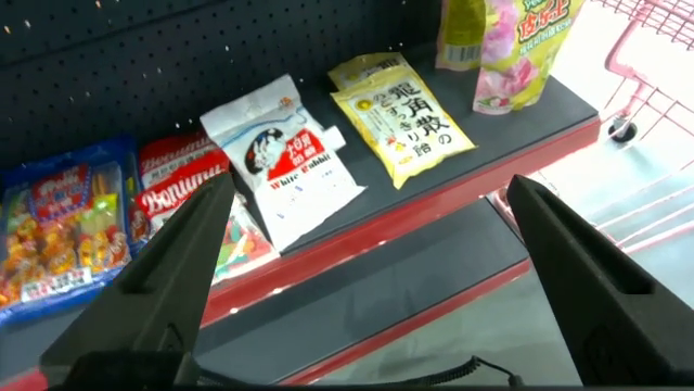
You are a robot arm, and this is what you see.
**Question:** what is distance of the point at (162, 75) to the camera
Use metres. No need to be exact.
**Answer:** 0.50

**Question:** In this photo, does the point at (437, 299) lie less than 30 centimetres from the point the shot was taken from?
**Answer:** No

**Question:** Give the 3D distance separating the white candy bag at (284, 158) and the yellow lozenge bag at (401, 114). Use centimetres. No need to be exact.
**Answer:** 18

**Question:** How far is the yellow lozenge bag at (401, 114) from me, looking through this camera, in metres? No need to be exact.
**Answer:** 0.51

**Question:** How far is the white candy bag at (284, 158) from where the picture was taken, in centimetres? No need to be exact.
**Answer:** 47

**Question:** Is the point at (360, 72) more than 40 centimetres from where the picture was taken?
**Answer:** Yes

